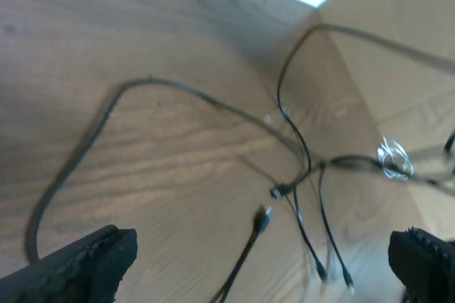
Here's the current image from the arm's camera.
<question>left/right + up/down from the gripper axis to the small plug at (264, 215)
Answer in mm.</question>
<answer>1 mm to the left and 170 mm down</answer>
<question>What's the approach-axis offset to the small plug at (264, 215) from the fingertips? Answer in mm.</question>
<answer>218 mm</answer>
